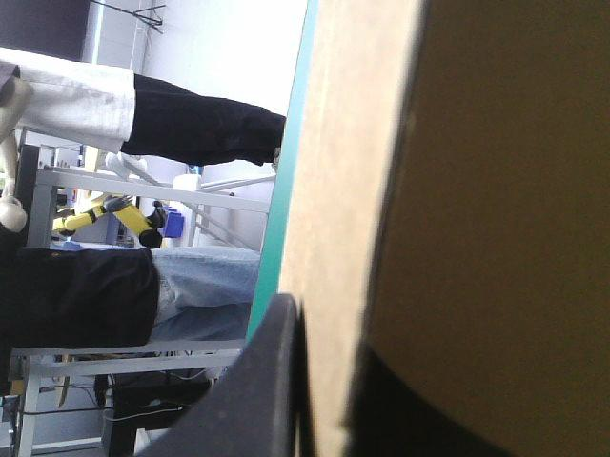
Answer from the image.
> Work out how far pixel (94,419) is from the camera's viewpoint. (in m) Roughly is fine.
2.37 meters
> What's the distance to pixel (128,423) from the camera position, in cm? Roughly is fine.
226 centimeters
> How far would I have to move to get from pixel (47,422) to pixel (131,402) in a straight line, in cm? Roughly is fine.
40 centimeters
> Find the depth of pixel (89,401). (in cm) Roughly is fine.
234 centimeters
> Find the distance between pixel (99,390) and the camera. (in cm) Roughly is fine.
234 centimeters
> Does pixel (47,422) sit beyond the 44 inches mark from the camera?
yes
